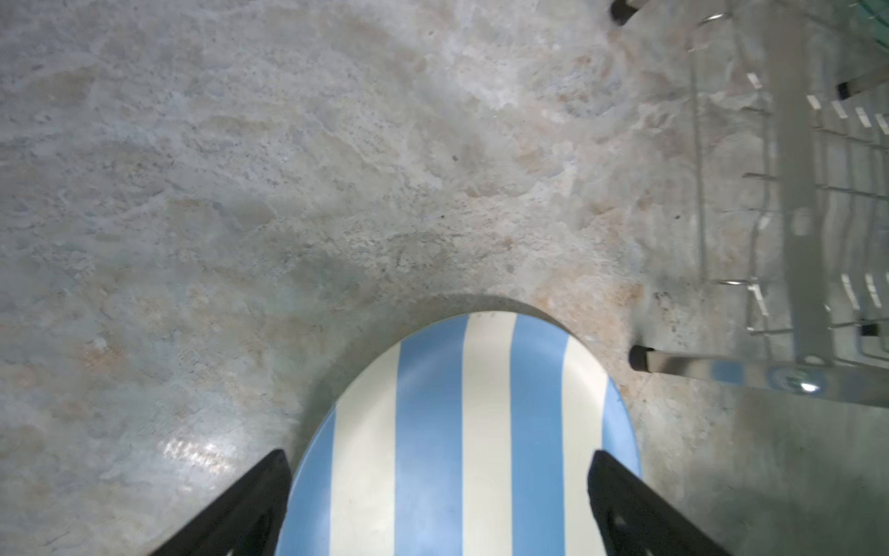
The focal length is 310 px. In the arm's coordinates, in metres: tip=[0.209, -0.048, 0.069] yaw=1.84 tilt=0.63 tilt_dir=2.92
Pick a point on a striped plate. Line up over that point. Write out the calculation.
Striped plate: at (446, 464)
Spot straight below the gripper: (395, 407)
Error right in the picture ≈ 0.027 m
Error up in the picture ≈ -0.030 m
Picture right, in the arm's axes = (cos(yaw), sin(yaw)) = (cos(1.84), sin(1.84)) = (-0.266, 0.964)
Picture up, in the arm's axes = (-sin(yaw), cos(yaw)) = (-0.964, -0.266)
Move = error right × picture right + error up × picture up = 0.027 × (-0.266, 0.964) + (-0.030) × (-0.964, -0.266) = (0.022, 0.034) m
New position = tip + move = (0.209, -0.048) + (0.022, 0.034) = (0.231, -0.014) m
Distance to move = √(0.022² + 0.034²) = 0.040 m
Lined up before the move (within 0.02 m)? 0.040 ≥ 0.02, so no
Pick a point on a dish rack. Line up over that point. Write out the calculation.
Dish rack: at (810, 53)
Spot straight below the gripper: (395, 407)
Error right in the picture ≈ 0.167 m
Error up in the picture ≈ 0.149 m
Picture right, in the arm's axes = (cos(yaw), sin(yaw)) = (cos(1.84), sin(1.84)) = (-0.266, 0.964)
Picture up, in the arm's axes = (-sin(yaw), cos(yaw)) = (-0.964, -0.266)
Move = error right × picture right + error up × picture up = 0.167 × (-0.266, 0.964) + 0.149 × (-0.964, -0.266) = (-0.188, 0.121) m
New position = tip + move = (0.209, -0.048) + (-0.188, 0.121) = (0.021, 0.073) m
Distance to move = √((-0.188)² + 0.121²) = 0.224 m
Lined up before the move (within 0.02 m)? 0.224 ≥ 0.02, so no
